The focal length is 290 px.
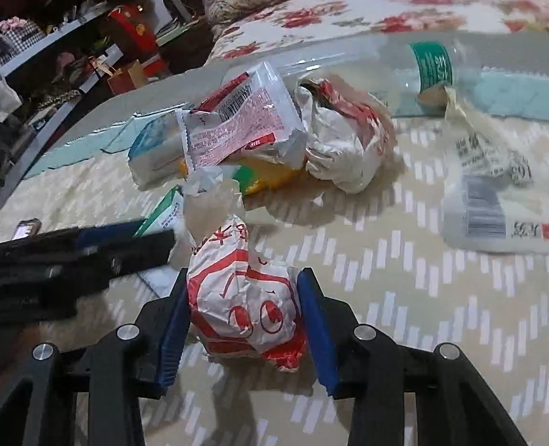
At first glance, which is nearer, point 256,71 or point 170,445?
point 170,445

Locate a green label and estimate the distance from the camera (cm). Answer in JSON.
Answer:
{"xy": [431, 68], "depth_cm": 16.3}

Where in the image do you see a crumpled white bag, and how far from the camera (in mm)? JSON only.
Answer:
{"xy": [345, 142], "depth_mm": 146}

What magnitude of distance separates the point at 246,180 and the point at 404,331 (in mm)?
127

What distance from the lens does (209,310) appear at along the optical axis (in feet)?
0.324

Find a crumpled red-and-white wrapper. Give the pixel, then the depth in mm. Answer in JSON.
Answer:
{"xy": [246, 308], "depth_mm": 98}

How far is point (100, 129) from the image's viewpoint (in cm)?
44.5

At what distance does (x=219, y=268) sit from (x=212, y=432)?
86 millimetres

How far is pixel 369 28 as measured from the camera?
52.1 cm

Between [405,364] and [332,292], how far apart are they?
2.82 inches

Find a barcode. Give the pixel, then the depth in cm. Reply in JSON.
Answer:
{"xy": [493, 218], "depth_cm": 12.0}

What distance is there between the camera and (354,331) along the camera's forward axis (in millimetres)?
78

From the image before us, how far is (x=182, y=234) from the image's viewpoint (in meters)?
0.142

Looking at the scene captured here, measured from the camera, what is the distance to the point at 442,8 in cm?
49.5

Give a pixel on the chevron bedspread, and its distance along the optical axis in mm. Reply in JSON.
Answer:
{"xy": [459, 331], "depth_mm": 106}

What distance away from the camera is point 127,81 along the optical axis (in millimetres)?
1336

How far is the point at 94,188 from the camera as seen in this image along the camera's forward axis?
0.975 ft

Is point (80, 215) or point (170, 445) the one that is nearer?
point (170, 445)

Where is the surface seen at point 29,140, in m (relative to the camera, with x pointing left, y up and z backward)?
(1.008, 0.336, -0.863)

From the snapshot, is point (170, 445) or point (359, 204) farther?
point (359, 204)

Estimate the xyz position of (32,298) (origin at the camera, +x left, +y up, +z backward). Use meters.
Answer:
(0.089, -0.030, -0.079)

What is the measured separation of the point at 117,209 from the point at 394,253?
0.238 meters
